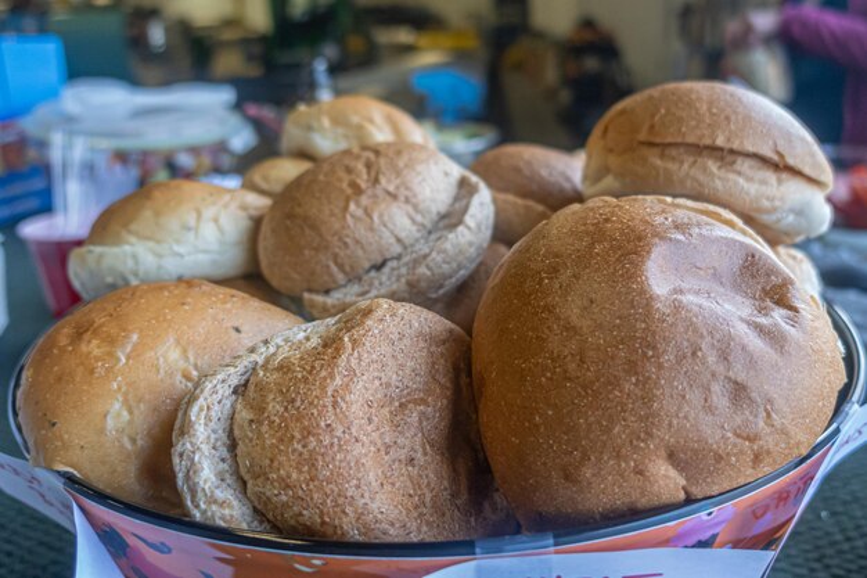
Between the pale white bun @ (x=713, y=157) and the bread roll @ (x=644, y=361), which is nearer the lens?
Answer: bread roll
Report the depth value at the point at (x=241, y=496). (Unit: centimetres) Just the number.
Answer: 33.8
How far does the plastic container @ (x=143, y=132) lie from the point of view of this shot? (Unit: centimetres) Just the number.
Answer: 84.1
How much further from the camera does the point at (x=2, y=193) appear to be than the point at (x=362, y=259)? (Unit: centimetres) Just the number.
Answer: 46.1
